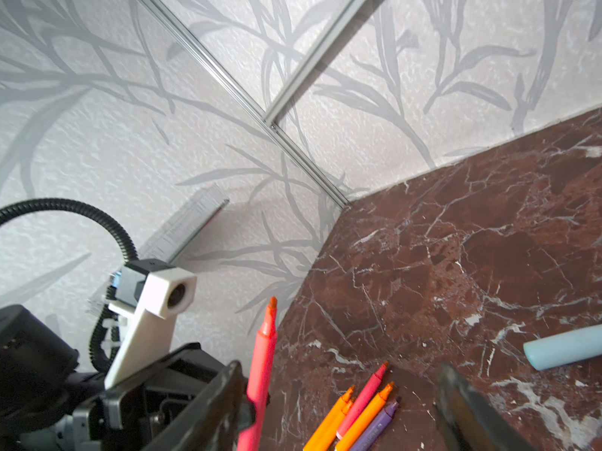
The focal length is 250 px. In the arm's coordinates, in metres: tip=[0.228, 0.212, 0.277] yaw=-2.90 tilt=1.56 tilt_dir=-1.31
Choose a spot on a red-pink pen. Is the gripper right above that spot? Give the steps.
Red-pink pen: pixel (368, 392)
Where the gripper would land: below the image
Error right in the image ≈ -0.167 m
Error up in the image ≈ 0.170 m
Image right, in the arm's axes = (cos(yaw), sin(yaw)) = (cos(-2.90), sin(-2.90)) = (-0.971, -0.239)
Image up, in the arm's axes = (-sin(yaw), cos(yaw)) = (0.239, -0.971)
Move = error right × image right + error up × image up = -0.167 × (-0.971, -0.239) + 0.170 × (0.239, -0.971) = (0.203, -0.125) m
Goal = tip + move = (0.228, 0.212) + (0.203, -0.125) = (0.431, 0.087) m
Distance to move = √(0.203² + (-0.125)²) = 0.238 m
Lined up (within 0.02 m)? 0.238 ≥ 0.02, so no
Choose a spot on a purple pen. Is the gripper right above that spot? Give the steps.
Purple pen: pixel (383, 418)
Where the gripper would land: below the image
Error right in the image ≈ -0.149 m
Error up in the image ≈ 0.128 m
Image right, in the arm's axes = (cos(yaw), sin(yaw)) = (cos(-2.90), sin(-2.90)) = (-0.971, -0.239)
Image up, in the arm's axes = (-sin(yaw), cos(yaw)) = (0.239, -0.971)
Move = error right × image right + error up × image up = -0.149 × (-0.971, -0.239) + 0.128 × (0.239, -0.971) = (0.175, -0.089) m
Goal = tip + move = (0.228, 0.212) + (0.175, -0.089) = (0.403, 0.123) m
Distance to move = √(0.175² + (-0.089)²) = 0.196 m
Lined up (within 0.02 m)? 0.196 ≥ 0.02, so no
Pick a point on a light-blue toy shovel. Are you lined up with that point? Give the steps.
Light-blue toy shovel: pixel (576, 345)
Where the gripper would land: below the image
Error right in the image ≈ 0.087 m
Error up in the image ≈ 0.102 m
Image right, in the arm's axes = (cos(yaw), sin(yaw)) = (cos(-2.90), sin(-2.90)) = (-0.971, -0.239)
Image up, in the arm's axes = (-sin(yaw), cos(yaw)) = (0.239, -0.971)
Move = error right × image right + error up × image up = 0.087 × (-0.971, -0.239) + 0.102 × (0.239, -0.971) = (-0.060, -0.120) m
Goal = tip + move = (0.228, 0.212) + (-0.060, -0.120) = (0.168, 0.092) m
Distance to move = √((-0.060)² + (-0.120)²) = 0.134 m
Lined up (within 0.02 m)? 0.134 ≥ 0.02, so no
